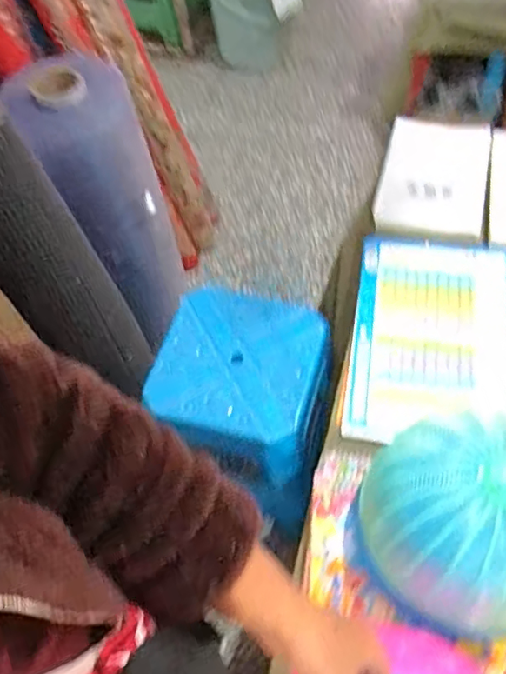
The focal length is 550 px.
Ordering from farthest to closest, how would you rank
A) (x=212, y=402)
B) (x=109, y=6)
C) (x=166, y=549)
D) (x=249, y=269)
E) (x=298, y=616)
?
(x=249, y=269) > (x=109, y=6) > (x=212, y=402) > (x=298, y=616) > (x=166, y=549)

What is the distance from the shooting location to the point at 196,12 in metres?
2.228

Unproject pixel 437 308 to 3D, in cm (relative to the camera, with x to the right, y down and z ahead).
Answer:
(30.2, -4.6, 89.1)

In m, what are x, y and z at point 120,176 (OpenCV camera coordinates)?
(-0.239, -0.288, 1.043)

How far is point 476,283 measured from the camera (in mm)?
906

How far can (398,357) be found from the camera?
2.761 ft

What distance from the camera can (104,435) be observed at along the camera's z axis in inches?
12.45

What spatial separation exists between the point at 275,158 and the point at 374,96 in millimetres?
399

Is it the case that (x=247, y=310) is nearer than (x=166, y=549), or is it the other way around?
(x=166, y=549)

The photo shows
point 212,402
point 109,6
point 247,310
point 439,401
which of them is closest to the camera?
point 439,401

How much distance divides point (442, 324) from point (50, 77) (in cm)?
77.8

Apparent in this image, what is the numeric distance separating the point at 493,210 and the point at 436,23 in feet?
3.013

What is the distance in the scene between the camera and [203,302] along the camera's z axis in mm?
1055

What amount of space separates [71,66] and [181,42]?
146.9cm

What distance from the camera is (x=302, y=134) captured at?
197.5 centimetres

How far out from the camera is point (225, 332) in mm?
1031

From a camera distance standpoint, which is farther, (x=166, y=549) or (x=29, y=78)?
(x=29, y=78)

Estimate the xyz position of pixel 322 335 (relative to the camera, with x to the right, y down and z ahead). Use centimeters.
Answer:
(13.1, -0.2, 103.7)

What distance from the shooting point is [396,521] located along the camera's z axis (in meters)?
0.571

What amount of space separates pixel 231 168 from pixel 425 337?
1.262 metres

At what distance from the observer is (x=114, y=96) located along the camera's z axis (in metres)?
1.064

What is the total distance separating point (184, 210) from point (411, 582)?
1.211 meters

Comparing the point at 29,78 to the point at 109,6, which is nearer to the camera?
the point at 29,78
